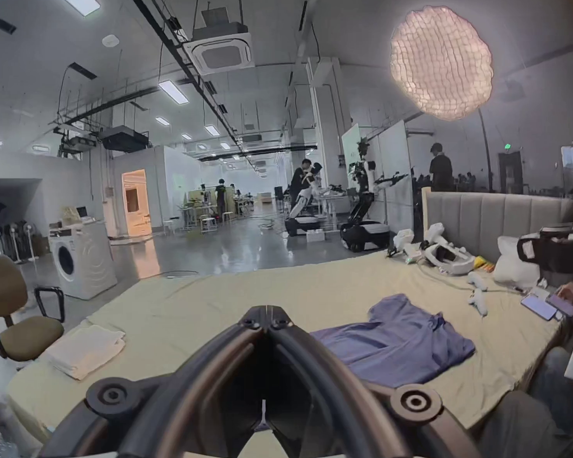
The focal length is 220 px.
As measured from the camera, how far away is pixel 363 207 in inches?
119.45

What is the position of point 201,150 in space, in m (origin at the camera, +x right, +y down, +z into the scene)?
(-3.152, -2.898, 7.401)

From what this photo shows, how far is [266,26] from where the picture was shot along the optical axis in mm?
3924

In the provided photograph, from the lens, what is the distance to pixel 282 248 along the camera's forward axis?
371.7 cm

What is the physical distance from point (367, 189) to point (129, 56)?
21.572ft

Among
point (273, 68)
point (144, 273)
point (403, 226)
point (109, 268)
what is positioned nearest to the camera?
point (109, 268)

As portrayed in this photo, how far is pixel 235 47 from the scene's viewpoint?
253.3 cm

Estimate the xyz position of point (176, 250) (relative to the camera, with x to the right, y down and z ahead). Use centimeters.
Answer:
(-226.9, 46.5, 418.3)

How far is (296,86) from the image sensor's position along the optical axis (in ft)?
21.907

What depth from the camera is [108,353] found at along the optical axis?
47.5 centimetres

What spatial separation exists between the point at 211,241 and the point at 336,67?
6488 millimetres

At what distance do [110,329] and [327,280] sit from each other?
3.267 ft

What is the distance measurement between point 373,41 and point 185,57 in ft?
17.170

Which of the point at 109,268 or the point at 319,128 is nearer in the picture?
the point at 109,268

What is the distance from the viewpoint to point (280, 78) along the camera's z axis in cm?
647.7

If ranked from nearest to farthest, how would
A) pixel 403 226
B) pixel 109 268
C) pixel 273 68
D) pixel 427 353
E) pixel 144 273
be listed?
1. pixel 427 353
2. pixel 109 268
3. pixel 144 273
4. pixel 403 226
5. pixel 273 68

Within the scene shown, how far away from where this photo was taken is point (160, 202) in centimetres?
635.7

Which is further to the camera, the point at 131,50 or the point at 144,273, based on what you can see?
the point at 131,50

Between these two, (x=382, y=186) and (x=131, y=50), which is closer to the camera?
(x=382, y=186)

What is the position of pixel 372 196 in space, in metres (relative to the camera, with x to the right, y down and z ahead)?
(1.231, -0.442, 2.968)

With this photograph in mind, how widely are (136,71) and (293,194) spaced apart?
5.815 m

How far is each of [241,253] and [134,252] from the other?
2.716m

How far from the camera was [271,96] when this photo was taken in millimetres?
7433
